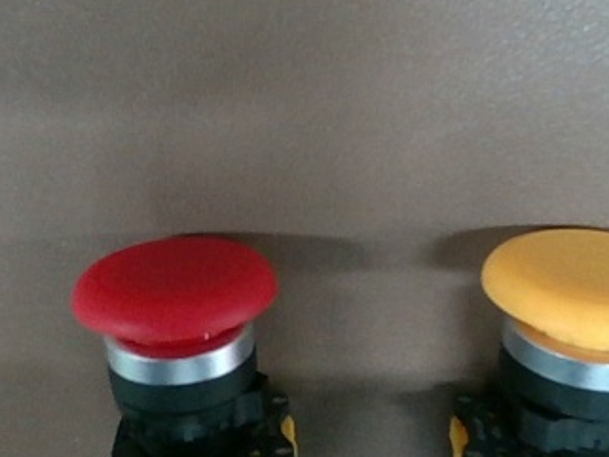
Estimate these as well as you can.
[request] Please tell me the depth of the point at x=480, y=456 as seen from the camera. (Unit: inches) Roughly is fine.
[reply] The camera is 6 in from the point at x=480, y=456.
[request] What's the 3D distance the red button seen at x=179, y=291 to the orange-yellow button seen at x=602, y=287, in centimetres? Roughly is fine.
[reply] Around 7 cm, point to point.
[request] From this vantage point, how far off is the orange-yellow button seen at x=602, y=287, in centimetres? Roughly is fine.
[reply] It's 13 cm away.
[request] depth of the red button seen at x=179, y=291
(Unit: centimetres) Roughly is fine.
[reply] Looks like 13 cm.
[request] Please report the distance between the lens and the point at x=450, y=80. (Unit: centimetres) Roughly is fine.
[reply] 14 cm.
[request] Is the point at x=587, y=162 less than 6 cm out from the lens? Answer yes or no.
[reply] no
